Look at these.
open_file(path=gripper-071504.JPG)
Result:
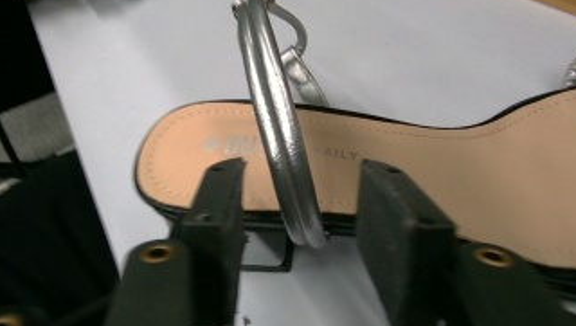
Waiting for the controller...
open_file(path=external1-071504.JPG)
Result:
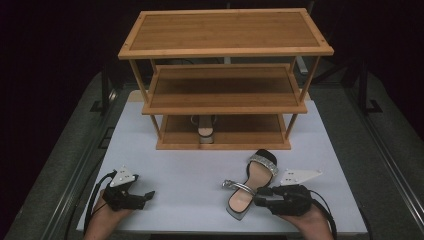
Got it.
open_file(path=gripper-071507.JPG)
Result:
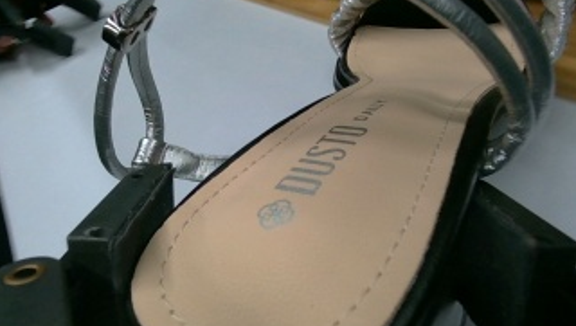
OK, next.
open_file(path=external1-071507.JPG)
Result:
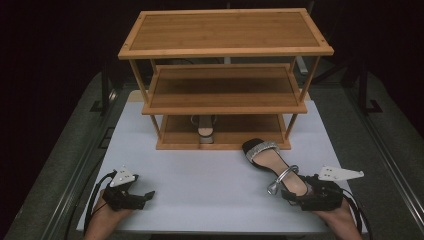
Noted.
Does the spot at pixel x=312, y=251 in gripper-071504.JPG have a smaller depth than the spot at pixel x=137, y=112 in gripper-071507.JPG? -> yep
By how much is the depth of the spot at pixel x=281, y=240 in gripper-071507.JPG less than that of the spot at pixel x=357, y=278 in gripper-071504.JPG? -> 8.2 centimetres
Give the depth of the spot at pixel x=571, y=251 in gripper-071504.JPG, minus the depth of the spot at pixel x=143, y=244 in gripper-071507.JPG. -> 6.1 centimetres
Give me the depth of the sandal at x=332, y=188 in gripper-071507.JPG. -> 8.4 centimetres
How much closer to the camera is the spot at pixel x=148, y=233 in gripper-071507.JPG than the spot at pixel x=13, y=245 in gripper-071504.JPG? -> 21.6 centimetres
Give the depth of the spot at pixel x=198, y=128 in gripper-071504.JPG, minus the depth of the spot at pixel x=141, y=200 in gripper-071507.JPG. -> 7.3 centimetres
